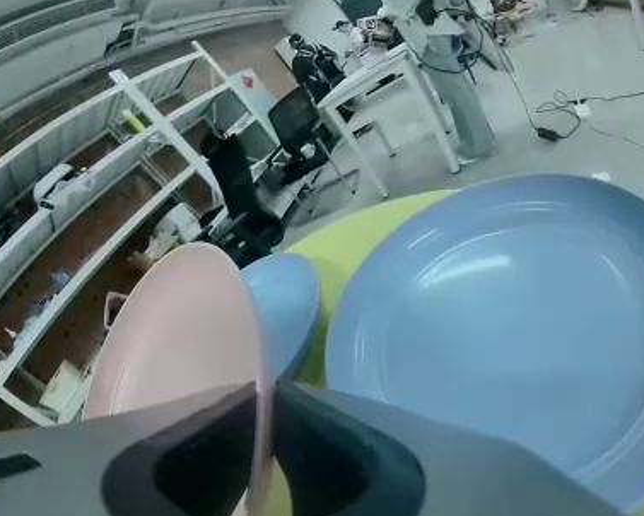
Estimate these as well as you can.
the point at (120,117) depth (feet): 5.6
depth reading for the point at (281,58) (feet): 12.9
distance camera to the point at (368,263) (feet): 0.8
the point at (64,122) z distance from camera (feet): 3.3
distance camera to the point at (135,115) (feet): 6.0
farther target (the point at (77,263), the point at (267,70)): point at (267,70)
